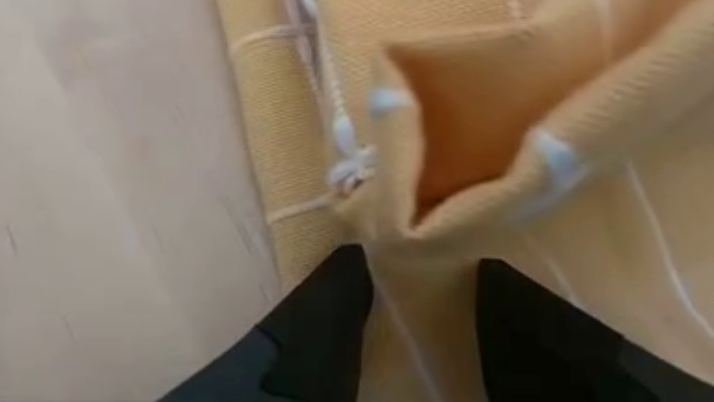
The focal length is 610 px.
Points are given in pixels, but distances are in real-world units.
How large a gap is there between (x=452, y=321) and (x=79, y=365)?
0.206 ft

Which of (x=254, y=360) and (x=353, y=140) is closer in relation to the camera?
(x=254, y=360)

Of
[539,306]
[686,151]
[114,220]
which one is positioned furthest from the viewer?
[686,151]

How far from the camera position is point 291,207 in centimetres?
10.9

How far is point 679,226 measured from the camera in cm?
12.4

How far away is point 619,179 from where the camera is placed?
12.1cm

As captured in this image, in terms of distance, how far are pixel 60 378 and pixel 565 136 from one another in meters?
0.088

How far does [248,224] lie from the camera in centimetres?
10.9

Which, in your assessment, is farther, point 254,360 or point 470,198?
point 470,198

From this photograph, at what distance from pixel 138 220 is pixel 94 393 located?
2.9 cm

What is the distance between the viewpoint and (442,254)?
10.6 cm

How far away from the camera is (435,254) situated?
0.345 feet

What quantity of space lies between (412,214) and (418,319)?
0.068 ft

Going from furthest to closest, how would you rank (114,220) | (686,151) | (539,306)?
1. (686,151)
2. (114,220)
3. (539,306)

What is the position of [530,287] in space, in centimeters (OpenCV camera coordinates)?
(2.6, 1.3, 9.1)

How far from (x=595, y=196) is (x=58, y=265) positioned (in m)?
0.099

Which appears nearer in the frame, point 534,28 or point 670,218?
point 534,28

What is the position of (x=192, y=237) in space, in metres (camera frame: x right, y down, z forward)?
(-0.029, 0.006, 0.107)

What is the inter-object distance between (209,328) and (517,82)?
0.066m

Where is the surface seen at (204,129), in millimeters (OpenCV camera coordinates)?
(-29, -14, 113)

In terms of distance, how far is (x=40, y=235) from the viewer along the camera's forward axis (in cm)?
10.1

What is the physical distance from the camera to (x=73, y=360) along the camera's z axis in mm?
97

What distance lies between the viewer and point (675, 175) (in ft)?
0.411
